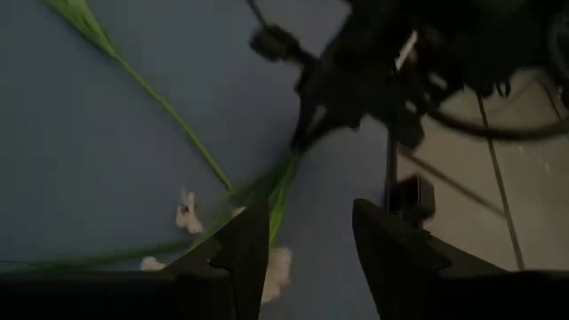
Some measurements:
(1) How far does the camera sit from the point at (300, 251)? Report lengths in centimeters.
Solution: 27.6 cm
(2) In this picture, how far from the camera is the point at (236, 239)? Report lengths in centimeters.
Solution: 7.1 cm
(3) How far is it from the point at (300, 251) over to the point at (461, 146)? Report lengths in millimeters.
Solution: 2351 mm
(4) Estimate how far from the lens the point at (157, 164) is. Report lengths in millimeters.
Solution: 251 mm
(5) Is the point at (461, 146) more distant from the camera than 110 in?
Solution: no
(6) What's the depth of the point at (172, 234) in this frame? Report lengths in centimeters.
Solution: 23.1 cm
